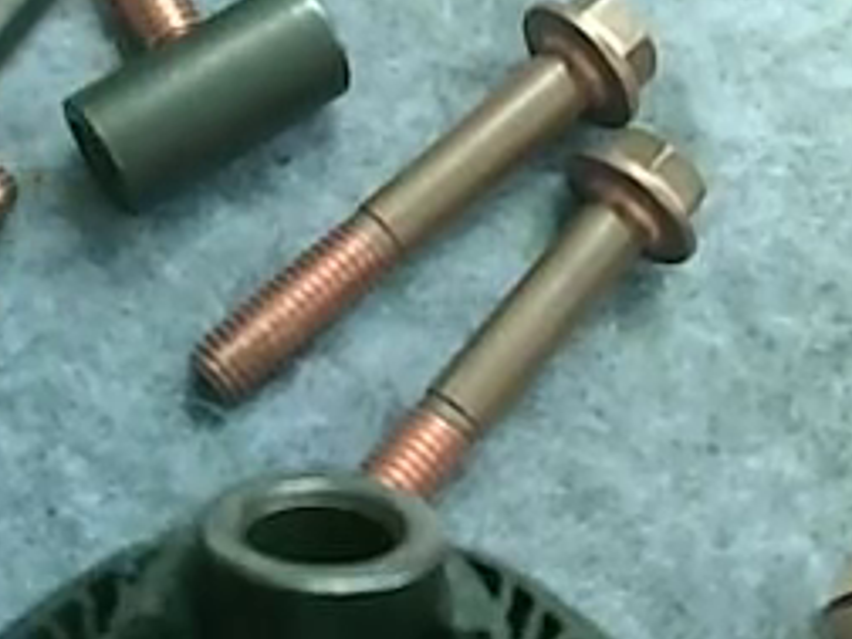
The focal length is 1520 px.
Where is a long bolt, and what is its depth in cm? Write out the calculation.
Location: (593, 49)
Opposite edges: (253, 394), (631, 12)
Span in the image = √((631 - 253)² + (394 - 12)²) = 537 px
True span ≈ 7.1 cm
Depth = focal length × true span / span in the image = 1520 × 7.1 / 537 = 20.1 cm
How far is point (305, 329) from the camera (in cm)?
19.4
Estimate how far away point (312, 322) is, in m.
0.194
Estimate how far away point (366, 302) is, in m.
0.202
